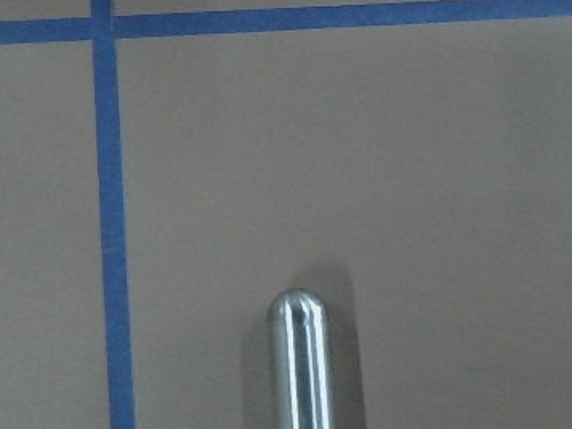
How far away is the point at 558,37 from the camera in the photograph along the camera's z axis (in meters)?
0.310

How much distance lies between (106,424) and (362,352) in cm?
10.6

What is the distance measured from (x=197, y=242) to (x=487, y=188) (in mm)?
123

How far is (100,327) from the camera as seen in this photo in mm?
310

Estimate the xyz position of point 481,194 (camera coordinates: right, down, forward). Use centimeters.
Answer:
(8.2, -0.8, 30.8)

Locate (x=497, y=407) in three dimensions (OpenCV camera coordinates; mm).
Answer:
(87, 79, 304)

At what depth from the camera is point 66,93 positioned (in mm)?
314

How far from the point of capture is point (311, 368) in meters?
0.300

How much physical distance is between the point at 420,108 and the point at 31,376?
19.2cm

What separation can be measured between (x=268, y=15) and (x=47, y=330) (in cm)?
15.7

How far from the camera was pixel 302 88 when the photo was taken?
12.27 inches

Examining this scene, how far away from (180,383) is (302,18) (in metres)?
0.158

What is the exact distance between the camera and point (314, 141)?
31.0 cm

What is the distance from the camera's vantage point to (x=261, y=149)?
0.311 m

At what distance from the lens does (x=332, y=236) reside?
30.9cm

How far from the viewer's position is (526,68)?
31.0cm

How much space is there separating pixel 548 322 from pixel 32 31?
0.808ft

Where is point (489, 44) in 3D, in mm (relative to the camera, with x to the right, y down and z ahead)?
(87, -73, 311)
